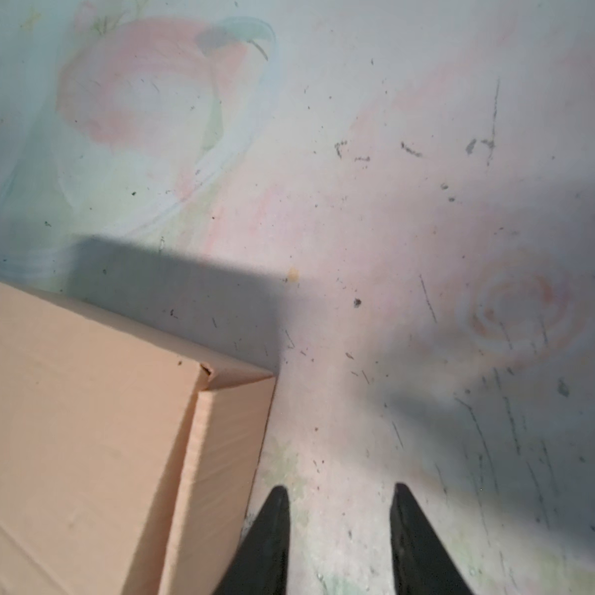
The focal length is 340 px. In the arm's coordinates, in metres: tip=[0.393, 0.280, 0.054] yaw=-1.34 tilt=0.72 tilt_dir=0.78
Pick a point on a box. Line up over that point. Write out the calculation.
Box: at (77, 482)
Spot straight below the gripper: (373, 465)
Gap right in the picture ≈ -0.092 m
Gap up in the picture ≈ -0.002 m
Picture right, in the arm's axes = (cos(yaw), sin(yaw)) = (cos(-1.34), sin(-1.34)) = (0.229, -0.973)
Picture up, in the arm's axes = (-sin(yaw), cos(yaw)) = (0.973, 0.229)
Move = gap right × picture right + gap up × picture up = -0.092 × (0.229, -0.973) + (-0.002) × (0.973, 0.229) = (-0.023, 0.089) m
Target = tip + move = (0.393, 0.280) + (-0.023, 0.089) = (0.370, 0.369) m
Length of the move = √((-0.023)² + 0.089²) = 0.092 m
Lined up before moving (within 0.02 m)? 0.092 ≥ 0.02, so no
